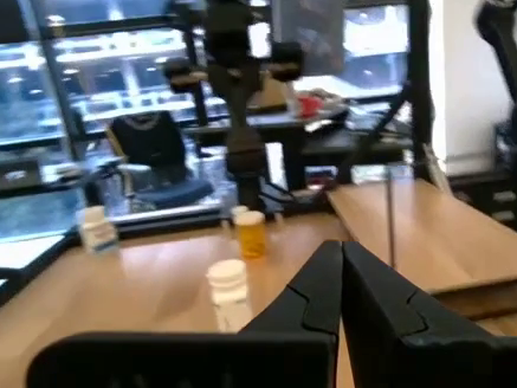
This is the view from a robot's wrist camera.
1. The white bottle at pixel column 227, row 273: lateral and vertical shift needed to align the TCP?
Left by 92 millimetres and down by 157 millimetres.
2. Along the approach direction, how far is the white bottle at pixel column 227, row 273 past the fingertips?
246 millimetres.
